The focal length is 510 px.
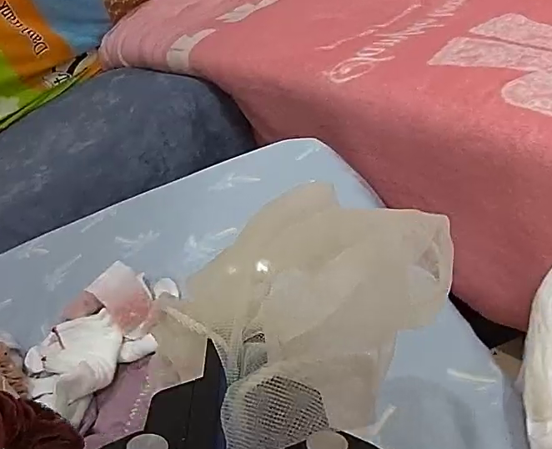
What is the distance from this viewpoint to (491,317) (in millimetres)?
528

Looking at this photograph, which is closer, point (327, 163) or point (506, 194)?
point (506, 194)

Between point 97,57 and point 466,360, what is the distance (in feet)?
3.421

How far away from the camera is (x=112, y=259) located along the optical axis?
0.497 metres

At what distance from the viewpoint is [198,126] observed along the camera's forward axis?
0.827 m

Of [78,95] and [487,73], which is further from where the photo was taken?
[78,95]

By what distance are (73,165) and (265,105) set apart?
0.308 m

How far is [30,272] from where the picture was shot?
0.524 metres

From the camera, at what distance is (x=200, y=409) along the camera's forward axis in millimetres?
91

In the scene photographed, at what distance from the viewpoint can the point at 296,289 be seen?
127 millimetres

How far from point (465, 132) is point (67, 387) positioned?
0.396 meters

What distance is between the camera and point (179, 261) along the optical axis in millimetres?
465

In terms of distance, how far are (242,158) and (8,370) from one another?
0.342 metres

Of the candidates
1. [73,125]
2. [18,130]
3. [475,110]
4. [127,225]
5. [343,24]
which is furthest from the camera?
[18,130]

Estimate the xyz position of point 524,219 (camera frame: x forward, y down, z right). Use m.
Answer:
(0.438, -0.005, 0.229)

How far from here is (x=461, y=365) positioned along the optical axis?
0.308 metres

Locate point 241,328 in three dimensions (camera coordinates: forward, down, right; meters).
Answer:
(0.121, 0.025, -0.008)

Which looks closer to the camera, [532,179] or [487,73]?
[532,179]

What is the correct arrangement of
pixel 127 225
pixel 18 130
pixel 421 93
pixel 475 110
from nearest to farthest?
pixel 475 110, pixel 421 93, pixel 127 225, pixel 18 130

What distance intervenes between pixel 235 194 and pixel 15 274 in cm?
26.7

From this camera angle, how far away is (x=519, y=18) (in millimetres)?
568

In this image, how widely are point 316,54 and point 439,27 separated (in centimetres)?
16.6

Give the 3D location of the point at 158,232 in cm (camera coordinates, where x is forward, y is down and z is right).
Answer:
(51.3, 0.8, -11.9)
